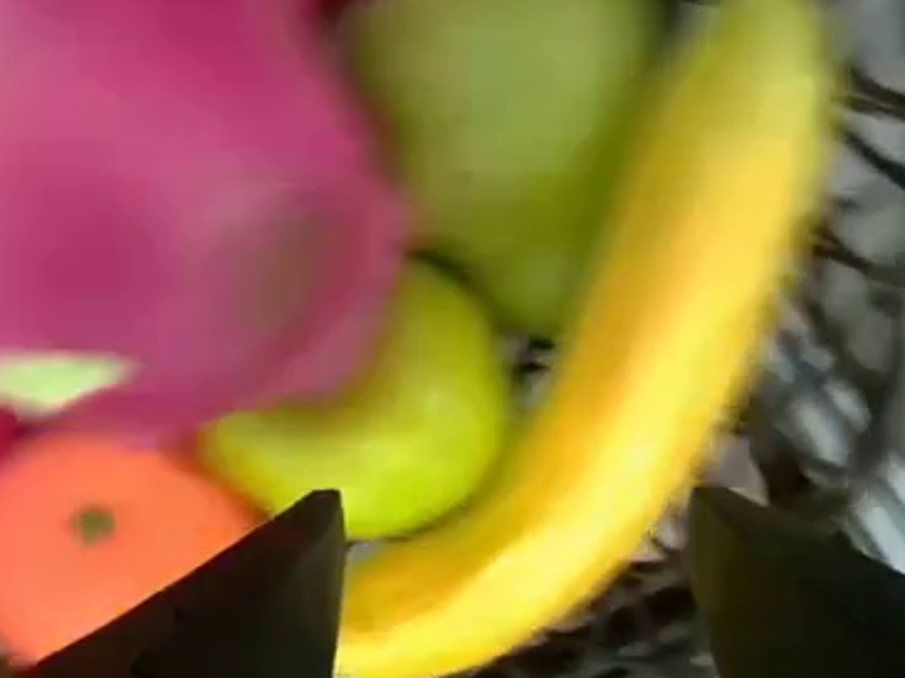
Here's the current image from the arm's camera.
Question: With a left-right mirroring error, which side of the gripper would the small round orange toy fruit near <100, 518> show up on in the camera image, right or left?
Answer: Right.

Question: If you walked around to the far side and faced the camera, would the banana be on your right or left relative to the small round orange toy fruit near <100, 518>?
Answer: Left.

